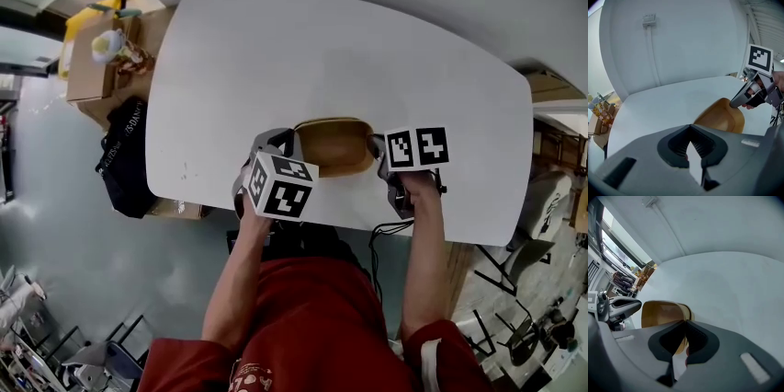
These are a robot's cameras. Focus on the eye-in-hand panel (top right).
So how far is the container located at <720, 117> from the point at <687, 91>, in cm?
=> Close to 25.7 cm.
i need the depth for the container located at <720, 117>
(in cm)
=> Estimated at 15.4 cm.
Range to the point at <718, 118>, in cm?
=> 15.2 cm, roughly.
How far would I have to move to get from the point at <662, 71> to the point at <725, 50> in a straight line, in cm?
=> I'd say 84.6 cm.
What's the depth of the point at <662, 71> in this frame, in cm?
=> Its depth is about 41.9 cm.
